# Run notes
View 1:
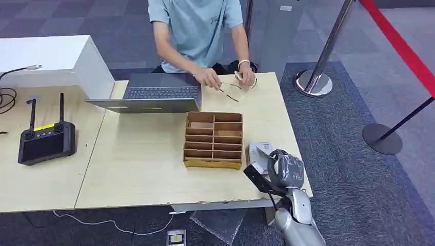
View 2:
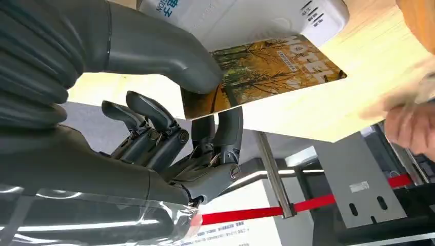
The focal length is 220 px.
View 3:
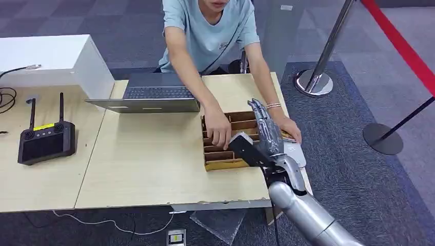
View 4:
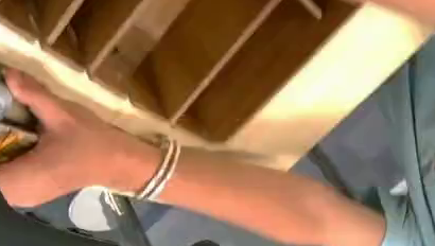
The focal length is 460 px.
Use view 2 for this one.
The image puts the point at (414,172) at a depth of 1078 mm.
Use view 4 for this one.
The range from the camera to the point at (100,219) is 1806 mm.
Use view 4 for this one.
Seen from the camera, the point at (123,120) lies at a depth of 454 mm.
